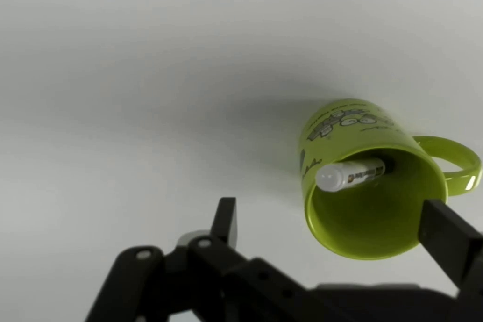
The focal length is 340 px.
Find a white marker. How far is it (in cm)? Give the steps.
Location: (353, 174)
Edges: (347, 162), (353, 186)
Apparent size = sqrt((353 - 347)**2 + (186 - 162)**2) = 25 px
Physical size ~ 1.4 cm
Distance = focal length * physical size / apparent size = 340 * 1.4 / 25 = 19.0 cm
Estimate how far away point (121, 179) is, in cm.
31.6
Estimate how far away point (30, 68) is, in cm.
27.2
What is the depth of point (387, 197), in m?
0.26
